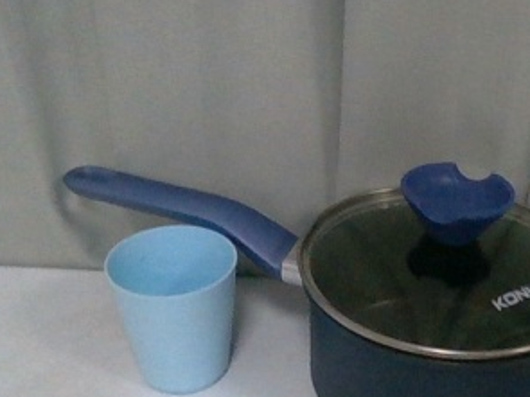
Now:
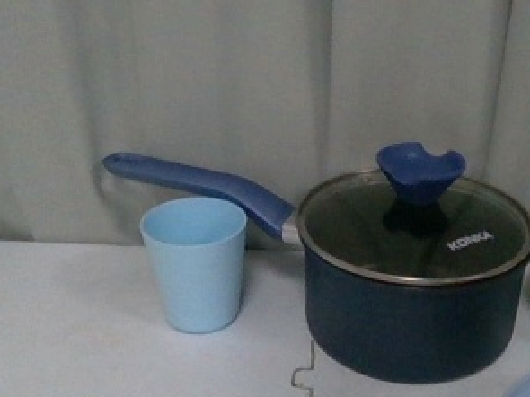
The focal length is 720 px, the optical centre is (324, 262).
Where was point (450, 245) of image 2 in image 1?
[495, 302]
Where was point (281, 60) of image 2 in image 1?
[280, 56]
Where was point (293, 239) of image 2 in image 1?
[295, 280]
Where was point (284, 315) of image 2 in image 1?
[285, 366]
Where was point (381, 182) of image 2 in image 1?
[405, 210]
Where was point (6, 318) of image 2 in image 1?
out of view
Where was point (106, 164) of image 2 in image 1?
[68, 182]
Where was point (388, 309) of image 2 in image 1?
[416, 385]
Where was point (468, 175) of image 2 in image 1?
[513, 203]
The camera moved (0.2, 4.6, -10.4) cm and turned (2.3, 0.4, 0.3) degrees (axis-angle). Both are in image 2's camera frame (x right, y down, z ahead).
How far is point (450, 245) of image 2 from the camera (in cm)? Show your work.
In image 1: (495, 302)
Lens distortion: small
With the camera's turn undone = (495, 302) rotated by (-2.3, -0.4, -0.3) degrees = (490, 330)
Shift in y = 330 - 245 = 85 px
Pixels from centre = 330 - 262 = 68 px
Depth = (focal length · move down - pixels from centre · move ahead) / shift = (720 · 4.6 - 68 · (-10.4)) / 85 = (3312 - (-707.2)) / 85 = 4019.2 / 85 = 47.3 cm
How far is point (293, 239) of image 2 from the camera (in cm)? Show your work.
In image 1: (295, 280)
Lens distortion: small
With the camera's turn undone = (295, 280) rotated by (-2.3, -0.4, -0.3) degrees = (290, 309)
Shift in y = 309 - 239 = 70 px
Pixels from centre = 309 - 262 = 47 px
Depth = (focal length · move down - pixels from centre · move ahead) / shift = (720 · 4.6 - 47 · (-10.4)) / 70 = (3312 - (-488.8)) / 70 = 3800.8 / 70 = 54.3 cm
